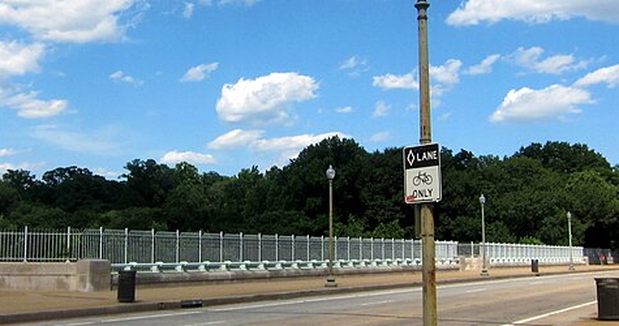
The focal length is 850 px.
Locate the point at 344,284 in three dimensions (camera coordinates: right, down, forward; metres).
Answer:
(1.53, 5.37, 38.16)

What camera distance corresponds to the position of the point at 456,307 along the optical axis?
25.8 m

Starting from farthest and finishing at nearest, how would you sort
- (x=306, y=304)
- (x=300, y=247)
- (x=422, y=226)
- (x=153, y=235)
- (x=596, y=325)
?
(x=300, y=247), (x=153, y=235), (x=306, y=304), (x=596, y=325), (x=422, y=226)

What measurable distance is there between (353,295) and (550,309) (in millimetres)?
9287

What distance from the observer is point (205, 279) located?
34.5 metres

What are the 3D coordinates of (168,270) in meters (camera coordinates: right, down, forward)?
(-5.65, 4.31, 34.09)

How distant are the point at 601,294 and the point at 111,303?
1253cm

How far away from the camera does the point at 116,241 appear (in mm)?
31469

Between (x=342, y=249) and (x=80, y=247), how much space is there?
2254 centimetres

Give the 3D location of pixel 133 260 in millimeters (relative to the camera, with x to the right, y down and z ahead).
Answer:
(-6702, 3702, 32257)

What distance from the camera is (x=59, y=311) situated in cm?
2046

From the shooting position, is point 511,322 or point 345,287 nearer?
point 511,322

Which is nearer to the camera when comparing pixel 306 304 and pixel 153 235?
pixel 306 304

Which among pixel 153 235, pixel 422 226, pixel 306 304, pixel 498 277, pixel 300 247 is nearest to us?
pixel 422 226

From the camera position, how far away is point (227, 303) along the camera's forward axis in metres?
27.0

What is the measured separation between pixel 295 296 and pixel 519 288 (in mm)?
12564

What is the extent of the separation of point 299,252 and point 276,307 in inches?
759

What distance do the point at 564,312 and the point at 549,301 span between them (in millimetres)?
5116

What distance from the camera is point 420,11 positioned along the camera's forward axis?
33.9ft

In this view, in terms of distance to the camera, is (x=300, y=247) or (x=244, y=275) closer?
(x=244, y=275)

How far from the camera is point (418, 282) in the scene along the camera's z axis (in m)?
43.4

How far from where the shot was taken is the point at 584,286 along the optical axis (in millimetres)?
40802

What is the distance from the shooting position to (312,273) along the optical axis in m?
44.1
